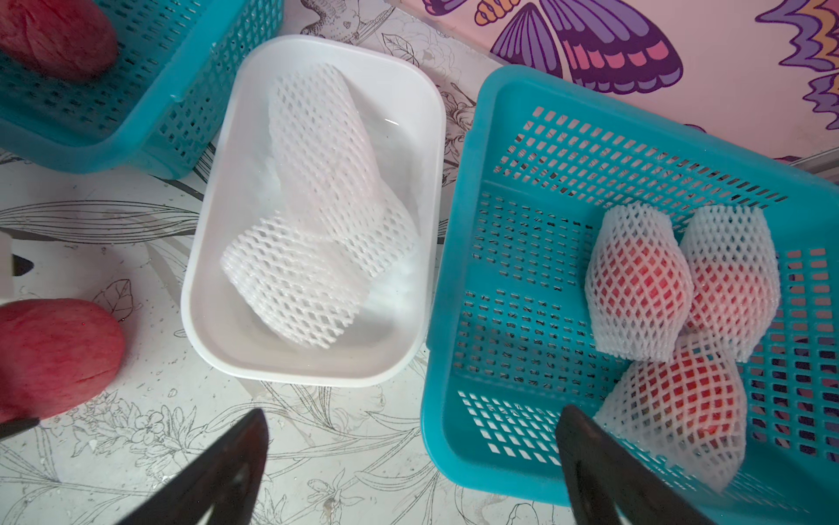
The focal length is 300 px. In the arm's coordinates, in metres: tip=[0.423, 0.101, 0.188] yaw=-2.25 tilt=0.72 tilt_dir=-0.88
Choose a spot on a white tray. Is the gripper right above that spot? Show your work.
White tray: pixel (200, 290)
Spot straight below the gripper: (384, 379)
Offset right in the picture ≈ -0.125 m
Offset up in the picture ≈ 0.052 m
Picture right, in the arm's axes = (cos(yaw), sin(yaw)) = (cos(-2.25), sin(-2.25)) = (-0.628, -0.778)
Picture up, in the arm's axes = (-sin(yaw), cos(yaw)) = (0.778, -0.628)
Move = offset right × picture right + offset up × picture up = -0.125 × (-0.628, -0.778) + 0.052 × (0.778, -0.628) = (0.119, 0.065) m
New position = tip + move = (0.423, 0.101) + (0.119, 0.065) = (0.542, 0.166) m
Length of the move = √(0.119² + 0.065²) = 0.136 m
Lined up (within 0.02 m)? 0.136 ≥ 0.02, so no
